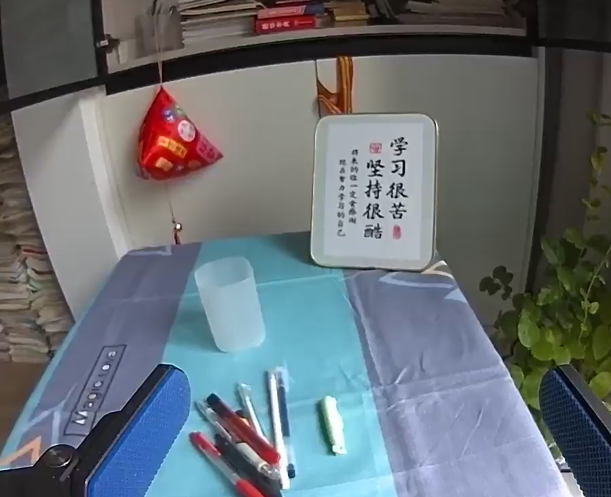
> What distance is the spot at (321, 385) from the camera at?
about 42.9 cm
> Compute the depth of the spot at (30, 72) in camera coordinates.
about 60.8 cm
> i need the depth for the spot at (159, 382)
about 10.1 cm
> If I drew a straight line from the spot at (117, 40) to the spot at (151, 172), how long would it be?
about 39.4 cm
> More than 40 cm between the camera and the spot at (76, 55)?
yes
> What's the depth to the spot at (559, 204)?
about 91.6 cm
